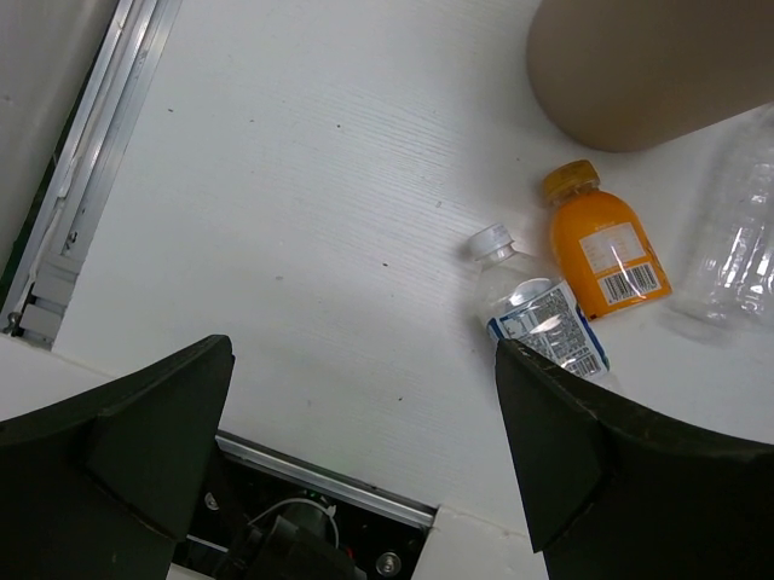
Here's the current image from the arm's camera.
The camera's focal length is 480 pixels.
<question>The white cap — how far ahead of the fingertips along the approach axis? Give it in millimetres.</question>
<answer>Approximately 170 millimeters</answer>
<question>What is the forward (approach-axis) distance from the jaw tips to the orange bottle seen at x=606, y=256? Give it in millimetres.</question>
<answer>Approximately 145 millimeters</answer>
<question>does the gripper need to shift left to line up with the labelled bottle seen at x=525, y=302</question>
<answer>No</answer>
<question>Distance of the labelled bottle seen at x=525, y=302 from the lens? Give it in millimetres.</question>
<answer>Approximately 326 millimeters</answer>
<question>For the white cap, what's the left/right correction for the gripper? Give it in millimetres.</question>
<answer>90 millimeters right</answer>
